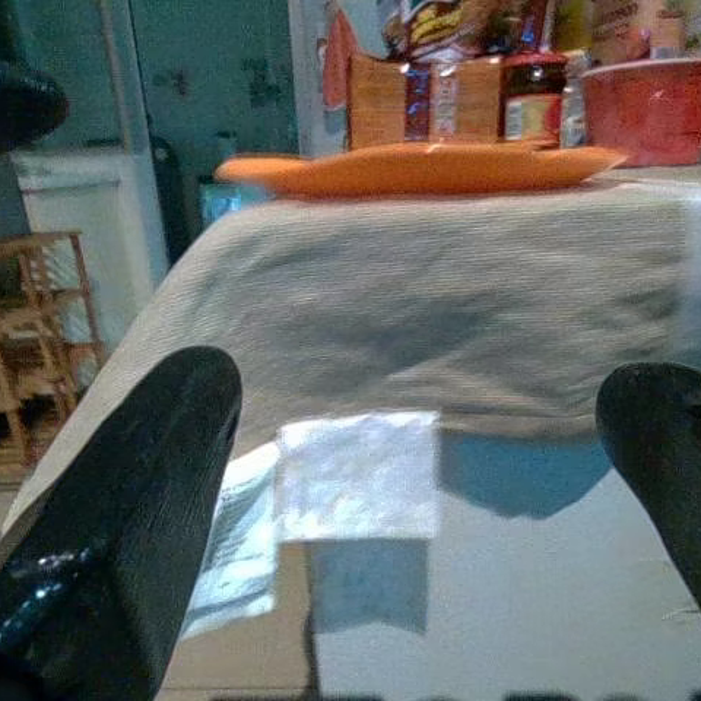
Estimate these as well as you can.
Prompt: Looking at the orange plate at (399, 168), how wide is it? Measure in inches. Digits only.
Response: 0.8

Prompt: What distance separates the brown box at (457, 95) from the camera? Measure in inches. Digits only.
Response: 23.7

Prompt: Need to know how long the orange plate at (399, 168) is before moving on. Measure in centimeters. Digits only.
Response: 19.0

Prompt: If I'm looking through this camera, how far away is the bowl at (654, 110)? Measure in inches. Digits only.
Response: 18.9

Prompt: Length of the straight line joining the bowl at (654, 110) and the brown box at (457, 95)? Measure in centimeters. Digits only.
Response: 20.0

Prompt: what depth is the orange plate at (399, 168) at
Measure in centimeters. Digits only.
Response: 23.1

